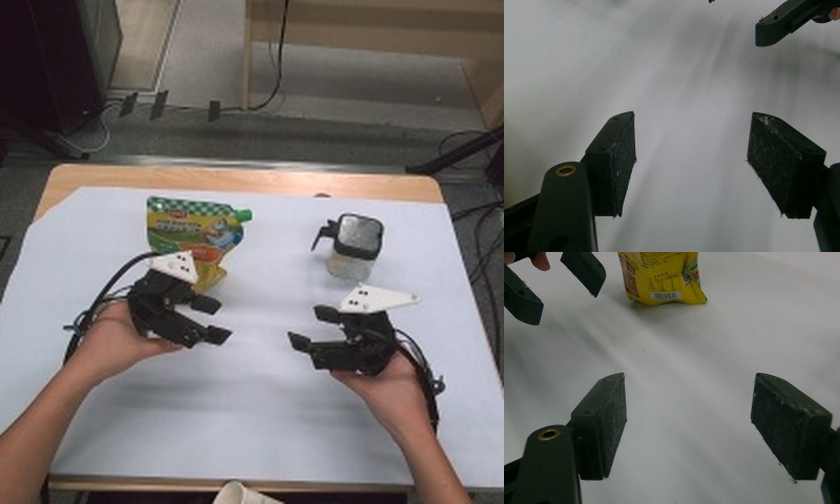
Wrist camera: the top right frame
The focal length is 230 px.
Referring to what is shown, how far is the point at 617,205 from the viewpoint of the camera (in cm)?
7.7

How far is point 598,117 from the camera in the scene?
7.39 inches

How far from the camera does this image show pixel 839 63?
318 millimetres

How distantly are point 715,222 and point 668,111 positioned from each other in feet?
0.327

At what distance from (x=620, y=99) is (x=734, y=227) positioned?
0.140 meters

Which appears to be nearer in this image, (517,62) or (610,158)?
(610,158)

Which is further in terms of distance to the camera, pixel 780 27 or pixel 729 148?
pixel 729 148

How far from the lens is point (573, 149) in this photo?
6.71 inches

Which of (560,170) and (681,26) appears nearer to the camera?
(560,170)

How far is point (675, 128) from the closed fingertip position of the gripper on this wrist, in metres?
0.091

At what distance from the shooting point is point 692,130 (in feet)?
0.675

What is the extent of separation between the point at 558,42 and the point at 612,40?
0.167 feet

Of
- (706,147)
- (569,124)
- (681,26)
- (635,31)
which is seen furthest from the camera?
(681,26)

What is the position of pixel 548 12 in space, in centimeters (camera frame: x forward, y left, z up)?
(22.6, 12.4, 11.4)

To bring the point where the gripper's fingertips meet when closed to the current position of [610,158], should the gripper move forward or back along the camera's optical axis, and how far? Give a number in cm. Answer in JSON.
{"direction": "back", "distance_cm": 4.0}

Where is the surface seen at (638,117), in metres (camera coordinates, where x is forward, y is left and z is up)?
(0.197, 0.030, 0.007)

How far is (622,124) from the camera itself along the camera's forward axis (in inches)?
3.56

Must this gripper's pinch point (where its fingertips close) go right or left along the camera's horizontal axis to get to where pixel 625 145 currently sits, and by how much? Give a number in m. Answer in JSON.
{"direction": "left", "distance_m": 0.027}

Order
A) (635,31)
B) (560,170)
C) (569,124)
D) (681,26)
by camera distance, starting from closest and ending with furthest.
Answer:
(560,170) < (569,124) < (635,31) < (681,26)

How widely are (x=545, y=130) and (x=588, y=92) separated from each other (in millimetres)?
47

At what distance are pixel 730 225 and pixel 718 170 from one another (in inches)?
1.70

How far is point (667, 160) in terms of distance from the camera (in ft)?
0.611

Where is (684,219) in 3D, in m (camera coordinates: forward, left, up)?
(0.168, -0.009, -0.069)

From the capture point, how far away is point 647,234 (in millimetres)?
157

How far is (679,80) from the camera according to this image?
0.229m

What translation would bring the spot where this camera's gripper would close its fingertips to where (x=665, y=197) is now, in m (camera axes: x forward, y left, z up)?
(0.060, 0.014, -0.052)

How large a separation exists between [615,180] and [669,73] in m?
0.170
